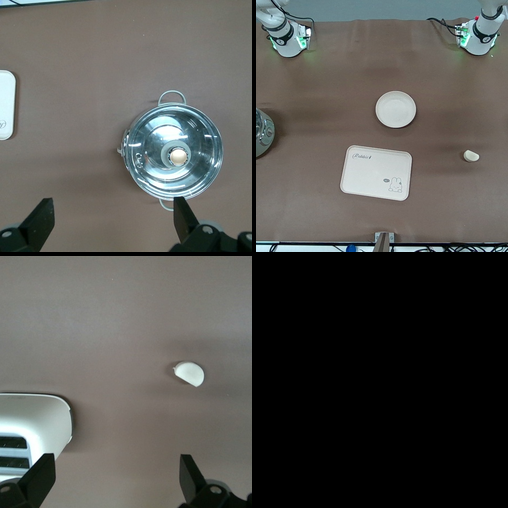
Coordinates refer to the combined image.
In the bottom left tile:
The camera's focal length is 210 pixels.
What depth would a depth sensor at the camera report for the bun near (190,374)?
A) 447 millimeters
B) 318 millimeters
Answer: A
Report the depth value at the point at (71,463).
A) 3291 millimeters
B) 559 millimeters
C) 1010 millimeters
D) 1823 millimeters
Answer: B
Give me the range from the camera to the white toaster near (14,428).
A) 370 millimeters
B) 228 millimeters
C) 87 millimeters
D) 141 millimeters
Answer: A
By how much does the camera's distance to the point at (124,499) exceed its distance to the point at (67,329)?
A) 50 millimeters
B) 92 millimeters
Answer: B
